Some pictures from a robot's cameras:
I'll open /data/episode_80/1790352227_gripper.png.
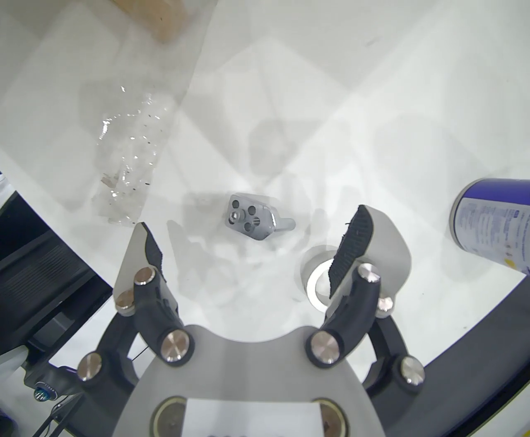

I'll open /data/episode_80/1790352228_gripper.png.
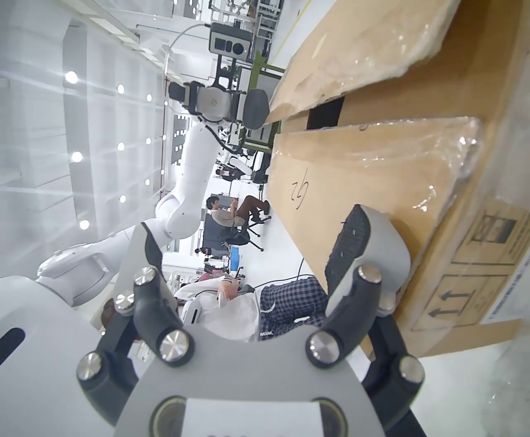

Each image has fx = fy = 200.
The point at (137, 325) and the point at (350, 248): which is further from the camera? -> The point at (350, 248)
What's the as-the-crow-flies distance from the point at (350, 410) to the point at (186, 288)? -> 1.133 m
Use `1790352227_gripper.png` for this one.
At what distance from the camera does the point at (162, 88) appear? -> 0.144 m
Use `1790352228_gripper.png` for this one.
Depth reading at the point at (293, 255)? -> 2.091 m
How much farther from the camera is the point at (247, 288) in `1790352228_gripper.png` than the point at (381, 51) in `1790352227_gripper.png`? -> 0.997 m
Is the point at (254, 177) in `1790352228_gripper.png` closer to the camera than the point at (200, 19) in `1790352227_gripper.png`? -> No
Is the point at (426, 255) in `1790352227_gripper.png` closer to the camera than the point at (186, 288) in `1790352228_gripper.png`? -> Yes
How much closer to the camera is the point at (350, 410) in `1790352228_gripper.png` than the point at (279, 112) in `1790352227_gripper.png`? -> 0.100 m
